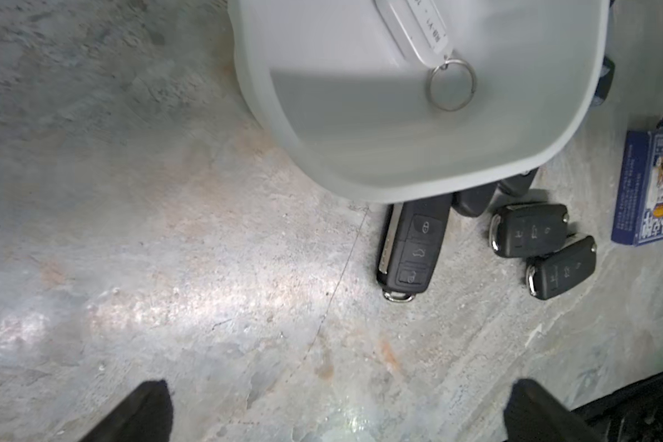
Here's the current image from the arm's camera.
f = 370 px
> Is the white tagged key located at (415,13) on the left or right of the gripper as seen in the photo?
Right
> In the wrist camera's image, what's the vertical gap between the white tagged key located at (415,13) and the gripper's pointing direction?
7.5 cm up
> How far is the white tagged key located at (415,13) beyond where the jaws currently end, along the gripper axis?
13.5 cm
